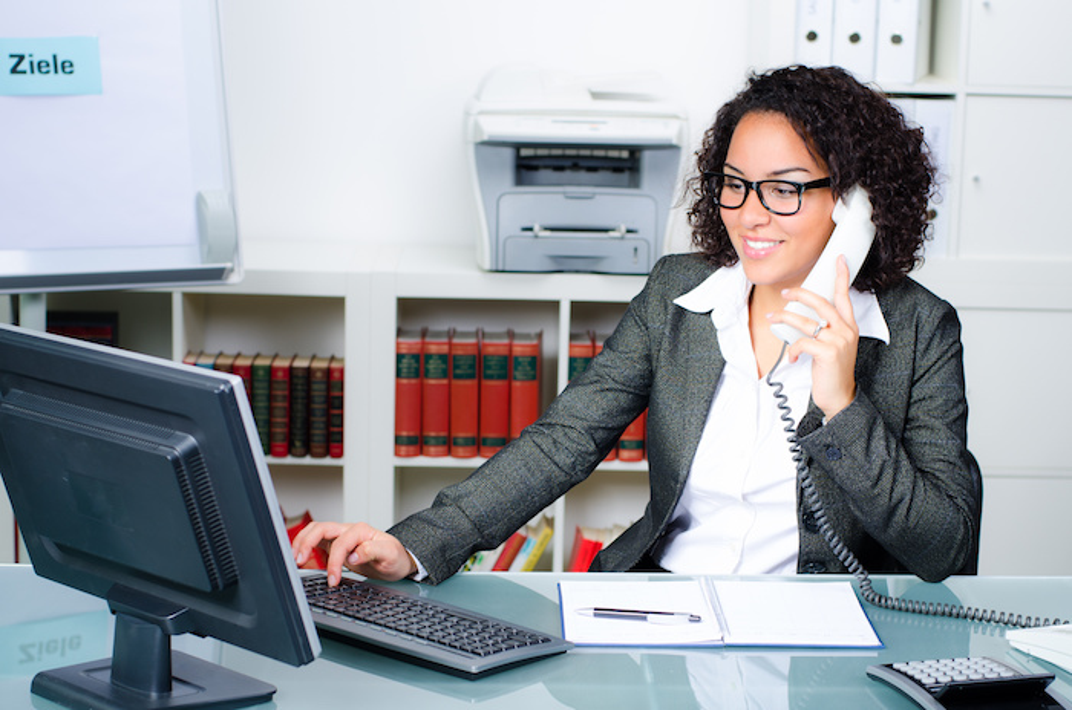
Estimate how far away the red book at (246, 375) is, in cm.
260.4
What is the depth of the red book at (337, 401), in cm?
260.5
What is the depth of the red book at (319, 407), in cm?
260.5
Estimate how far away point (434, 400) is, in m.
2.594
